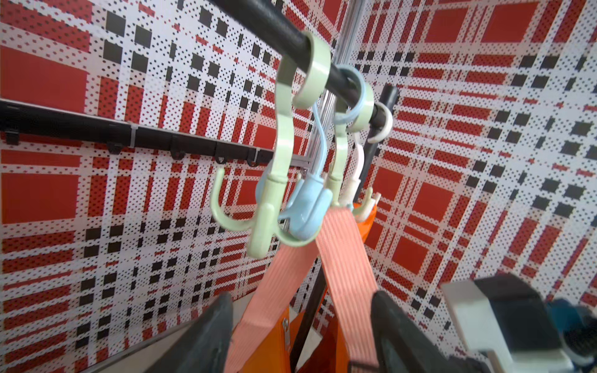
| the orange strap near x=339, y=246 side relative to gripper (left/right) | Right |
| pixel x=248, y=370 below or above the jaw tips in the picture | Below |
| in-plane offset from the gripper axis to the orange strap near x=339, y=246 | Right 3.1 centimeters and down 3.5 centimeters |
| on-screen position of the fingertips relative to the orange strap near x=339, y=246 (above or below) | Below |
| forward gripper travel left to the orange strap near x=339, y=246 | 7.3 centimeters |
